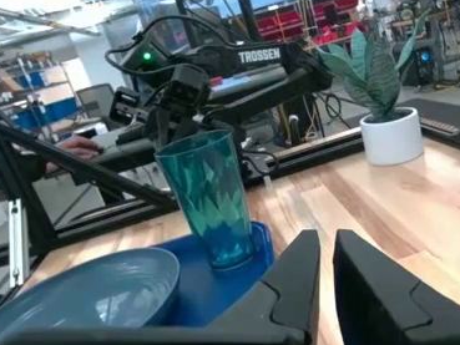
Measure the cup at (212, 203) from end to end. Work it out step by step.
True span ~ 16.7 cm
Edges: (190, 137), (233, 265)
Span in the image = sqrt((233 - 190)**2 + (265 - 137)**2) = 135 px
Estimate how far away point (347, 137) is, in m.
0.840
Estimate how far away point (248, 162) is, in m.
0.813
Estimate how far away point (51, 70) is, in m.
4.442
